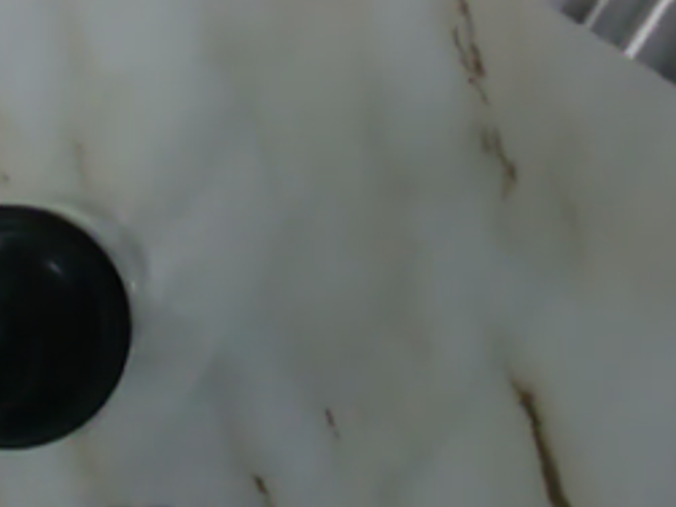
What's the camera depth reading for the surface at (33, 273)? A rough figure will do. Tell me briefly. The surface at (33, 273) is at a depth of 30 cm.
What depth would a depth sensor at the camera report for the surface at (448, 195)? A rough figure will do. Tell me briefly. The camera sees the surface at (448, 195) at a depth of 44 cm.
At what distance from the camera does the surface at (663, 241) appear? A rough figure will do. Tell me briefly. Measured from the camera, the surface at (663, 241) is 45 cm away.
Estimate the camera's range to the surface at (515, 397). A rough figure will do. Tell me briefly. From the viewpoint of this photo, the surface at (515, 397) is 44 cm away.
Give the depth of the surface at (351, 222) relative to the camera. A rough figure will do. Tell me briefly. Looking through the camera, the surface at (351, 222) is about 43 cm away.
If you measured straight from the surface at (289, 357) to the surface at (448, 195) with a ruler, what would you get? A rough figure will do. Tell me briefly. The surface at (289, 357) and the surface at (448, 195) are 8 cm apart.
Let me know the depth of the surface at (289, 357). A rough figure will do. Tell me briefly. From the viewpoint of this photo, the surface at (289, 357) is 43 cm away.
